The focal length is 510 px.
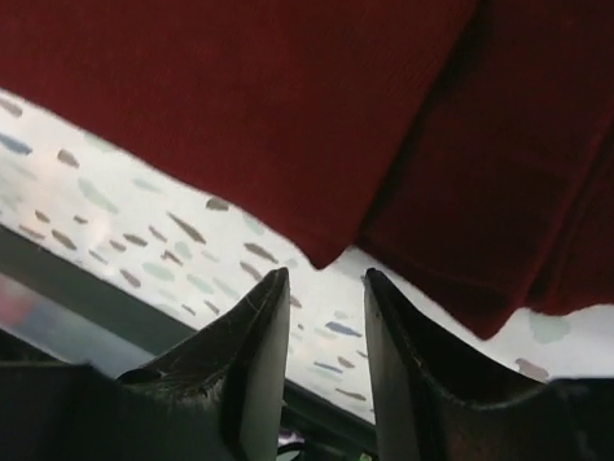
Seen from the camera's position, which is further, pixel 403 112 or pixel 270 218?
pixel 270 218

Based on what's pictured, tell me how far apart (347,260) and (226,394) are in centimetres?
9.5

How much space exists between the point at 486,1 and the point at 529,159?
28 millimetres

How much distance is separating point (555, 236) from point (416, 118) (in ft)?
0.115

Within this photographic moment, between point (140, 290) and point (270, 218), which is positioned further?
point (140, 290)

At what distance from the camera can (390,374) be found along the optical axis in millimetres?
91

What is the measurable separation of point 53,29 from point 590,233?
0.107 metres

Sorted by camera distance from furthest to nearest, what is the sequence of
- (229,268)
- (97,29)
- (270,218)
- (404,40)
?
(229,268) → (270,218) → (97,29) → (404,40)

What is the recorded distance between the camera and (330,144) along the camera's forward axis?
95mm

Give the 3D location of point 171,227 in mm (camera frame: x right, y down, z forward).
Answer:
(-52, -1, 198)

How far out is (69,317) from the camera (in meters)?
0.432

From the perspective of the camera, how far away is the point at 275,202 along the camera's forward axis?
0.116 metres

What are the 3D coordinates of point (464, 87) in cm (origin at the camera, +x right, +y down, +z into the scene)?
(2.3, -2.1, 7.2)

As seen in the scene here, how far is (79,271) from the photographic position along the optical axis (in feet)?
1.041

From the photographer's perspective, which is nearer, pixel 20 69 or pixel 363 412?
pixel 20 69

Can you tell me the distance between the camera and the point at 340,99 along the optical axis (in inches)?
3.30

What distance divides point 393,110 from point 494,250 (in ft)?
0.123

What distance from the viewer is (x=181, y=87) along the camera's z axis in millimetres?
98

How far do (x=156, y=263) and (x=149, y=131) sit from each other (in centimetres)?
14.2

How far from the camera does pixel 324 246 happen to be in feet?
0.405

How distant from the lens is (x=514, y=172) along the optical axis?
0.265 feet

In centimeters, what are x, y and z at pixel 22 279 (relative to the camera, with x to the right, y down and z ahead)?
(-21.4, 3.7, 39.2)

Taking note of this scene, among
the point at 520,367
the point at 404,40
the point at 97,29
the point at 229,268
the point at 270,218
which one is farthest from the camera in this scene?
the point at 229,268
